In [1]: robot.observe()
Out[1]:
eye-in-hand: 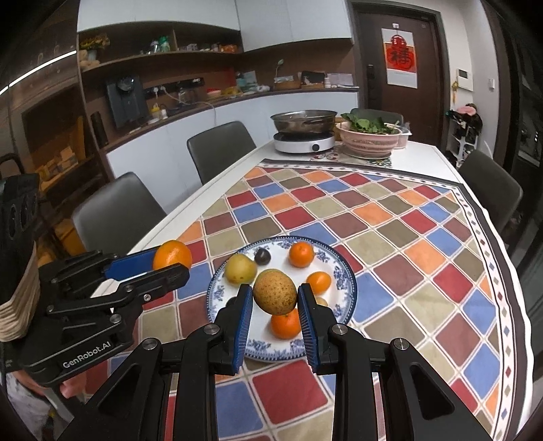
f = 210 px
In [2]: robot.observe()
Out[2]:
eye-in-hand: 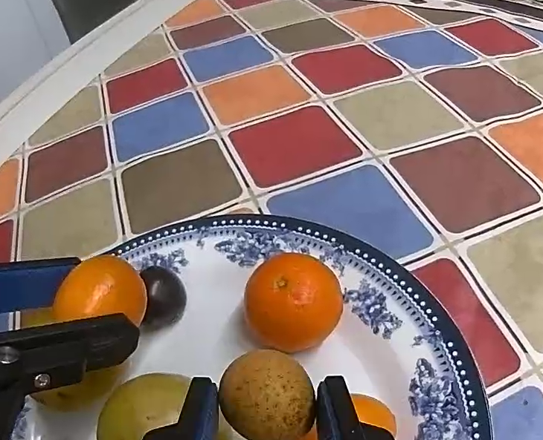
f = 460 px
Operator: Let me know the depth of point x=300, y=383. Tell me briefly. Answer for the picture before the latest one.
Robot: Roughly 192 millimetres from the viewpoint.
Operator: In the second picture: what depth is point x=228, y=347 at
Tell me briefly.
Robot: Depth: 191 millimetres.
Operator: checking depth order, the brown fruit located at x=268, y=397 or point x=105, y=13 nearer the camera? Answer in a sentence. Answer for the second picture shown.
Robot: The brown fruit located at x=268, y=397 is the nearer one.
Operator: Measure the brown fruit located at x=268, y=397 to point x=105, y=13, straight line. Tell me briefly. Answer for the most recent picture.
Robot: Approximately 743 millimetres.
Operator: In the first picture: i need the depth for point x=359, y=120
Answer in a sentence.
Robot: I'd say 694 millimetres.
